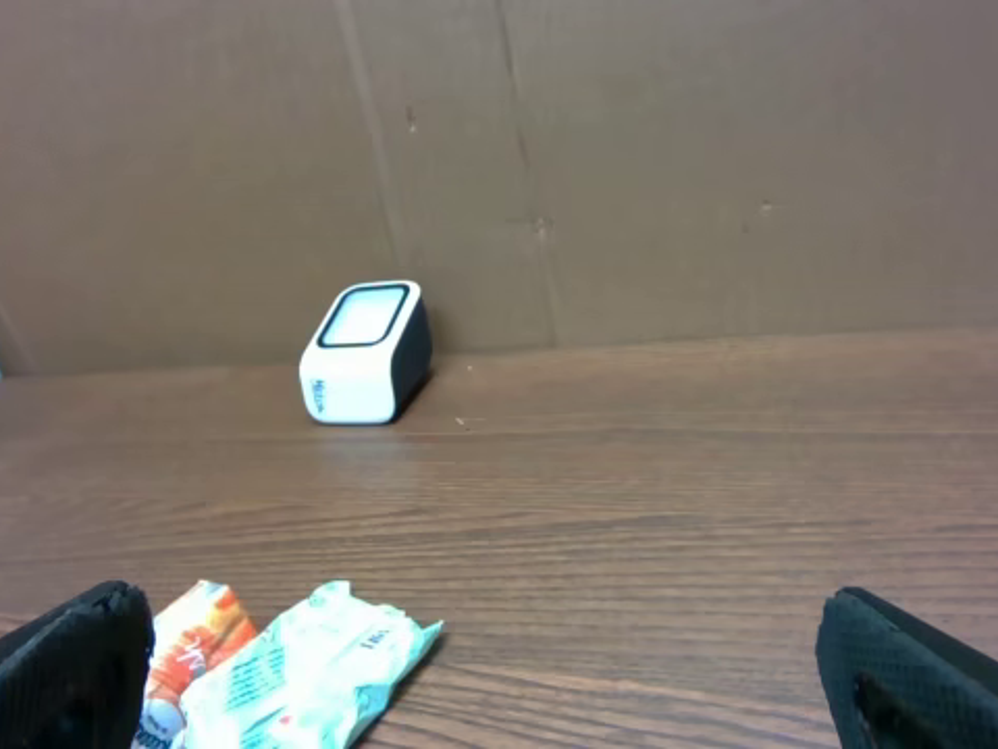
Q1. Quick one: left or right to back the gripper off from the small orange packet at 202,625?
a: right
b: left
A1. a

Q2. State whether the fingertips appear to the right or left of the teal packet at 294,695 in the image.
a: right
b: left
A2. a

Q3. Should the gripper move up or down in the image if it needs to get closer to the small orange packet at 202,625?
a: down
b: up
A3. a

Q4. Along the gripper's pointing axis, does a displacement of 0.25m bring the fingertips beyond the plane level with the small orange packet at 202,625?
a: Yes
b: No
A4. a

Q5. Can you tell me whether the gripper should move up or down in the image to get away from the teal packet at 294,695?
a: up
b: down
A5. a

